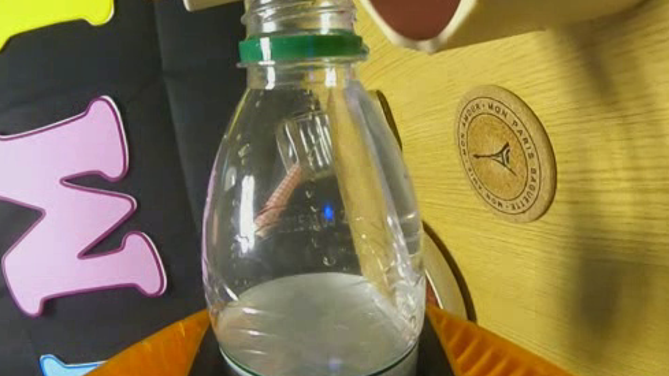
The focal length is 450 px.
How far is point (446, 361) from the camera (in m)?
0.102
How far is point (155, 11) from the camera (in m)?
0.687
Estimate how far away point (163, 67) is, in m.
0.664
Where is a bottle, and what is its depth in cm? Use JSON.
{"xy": [312, 212], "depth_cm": 9.8}
